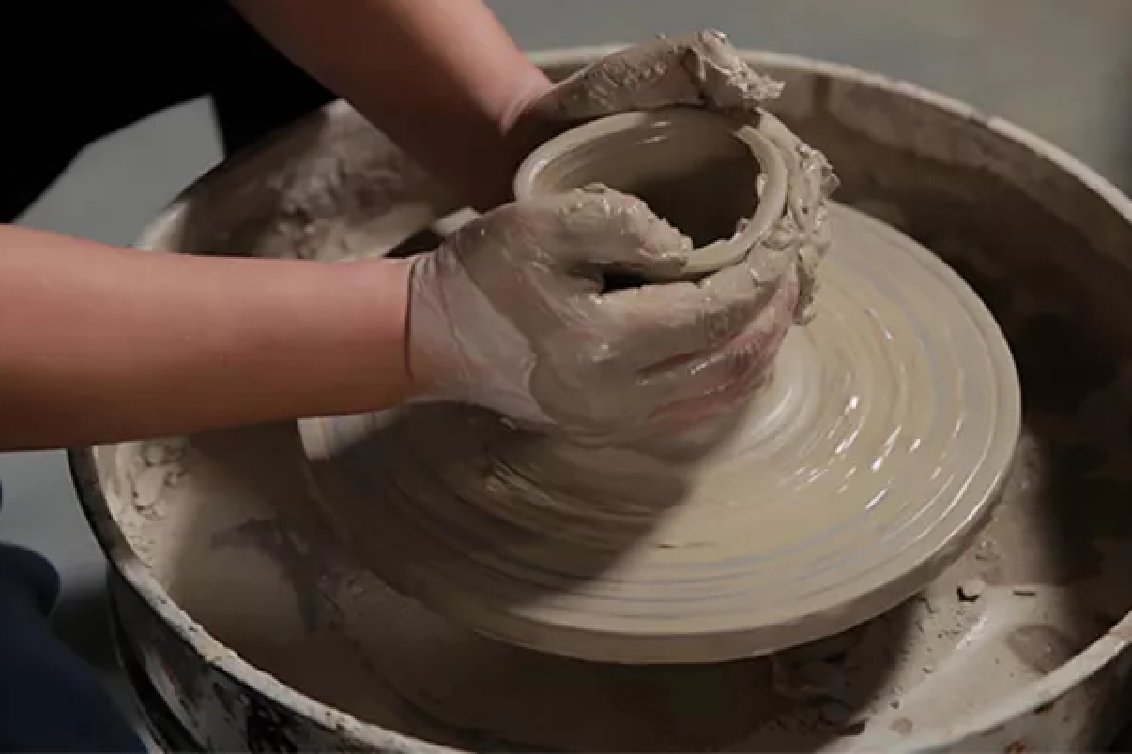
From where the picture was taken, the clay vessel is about 108.4 centimeters away.
